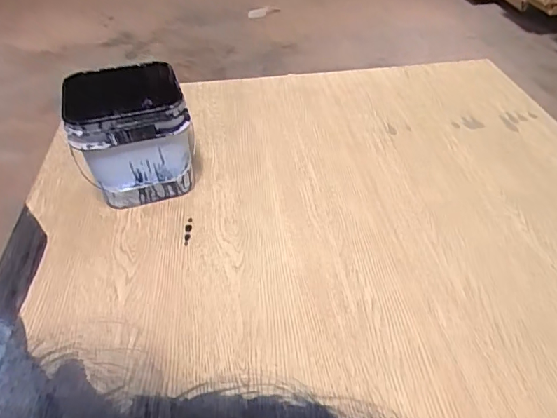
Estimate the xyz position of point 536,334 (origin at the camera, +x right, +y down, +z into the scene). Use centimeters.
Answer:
(38.2, 18.5, 63.5)

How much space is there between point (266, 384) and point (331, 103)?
79.9cm

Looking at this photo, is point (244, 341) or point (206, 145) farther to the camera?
point (206, 145)

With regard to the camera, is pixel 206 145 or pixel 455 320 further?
pixel 206 145

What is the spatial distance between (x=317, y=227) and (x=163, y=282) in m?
0.287

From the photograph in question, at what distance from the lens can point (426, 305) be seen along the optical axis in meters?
0.688

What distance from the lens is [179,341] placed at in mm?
669

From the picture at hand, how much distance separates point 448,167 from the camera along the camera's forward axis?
3.213 feet

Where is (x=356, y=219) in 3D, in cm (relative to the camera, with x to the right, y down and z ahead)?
(14.9, 1.9, 84.7)

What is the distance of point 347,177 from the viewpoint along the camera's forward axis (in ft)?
3.063

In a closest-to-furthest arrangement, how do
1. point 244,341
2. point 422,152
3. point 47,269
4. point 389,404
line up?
point 389,404 → point 244,341 → point 47,269 → point 422,152

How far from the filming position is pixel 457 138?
3.517 feet

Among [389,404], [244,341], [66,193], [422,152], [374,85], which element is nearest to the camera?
[389,404]

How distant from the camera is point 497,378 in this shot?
1.948 ft

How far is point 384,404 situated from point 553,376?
241 mm

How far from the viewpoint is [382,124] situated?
1.071m

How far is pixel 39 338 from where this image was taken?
68.3cm

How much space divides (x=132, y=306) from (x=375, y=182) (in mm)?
509

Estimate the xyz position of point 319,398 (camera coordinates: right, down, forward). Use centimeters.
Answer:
(5.6, 25.3, 59.7)

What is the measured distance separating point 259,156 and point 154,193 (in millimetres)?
253

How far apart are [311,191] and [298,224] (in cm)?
10.7

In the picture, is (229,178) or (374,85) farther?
(374,85)

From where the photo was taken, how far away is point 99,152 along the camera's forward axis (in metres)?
0.794
